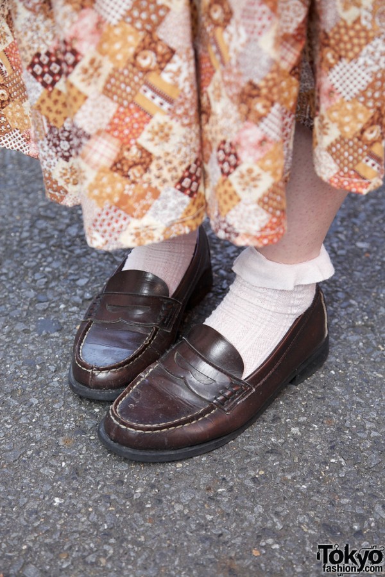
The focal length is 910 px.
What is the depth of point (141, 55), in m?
0.67
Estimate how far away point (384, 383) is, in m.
0.91
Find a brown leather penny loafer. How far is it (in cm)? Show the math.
Position in the image: (208, 391)
Edges: (104, 443), (326, 331)
Apparent span = sqrt((326 - 104)**2 + (443 - 331)**2) = 249 px
Real span ~ 22.4 cm
Depth = focal length * real span / apparent span = 910 * 22.4 / 249 = 81.9 cm
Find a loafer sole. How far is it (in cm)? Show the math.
Position in the image: (219, 441)
Edges: (132, 460), (326, 356)
Apparent span = sqrt((326 - 132)**2 + (460 - 356)**2) = 220 px
Real span ~ 19.8 cm
Depth = focal length * real span / apparent span = 910 * 19.8 / 220 = 81.9 cm
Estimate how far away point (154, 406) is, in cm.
81.3
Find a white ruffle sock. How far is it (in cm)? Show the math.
Position in the image: (266, 302)
Edges: (230, 342), (323, 245)
Apparent span = sqrt((323 - 230)**2 + (342 - 245)**2) = 134 px
Real span ~ 12.4 cm
Depth = focal length * real span / apparent span = 910 * 12.4 / 134 = 84.2 cm
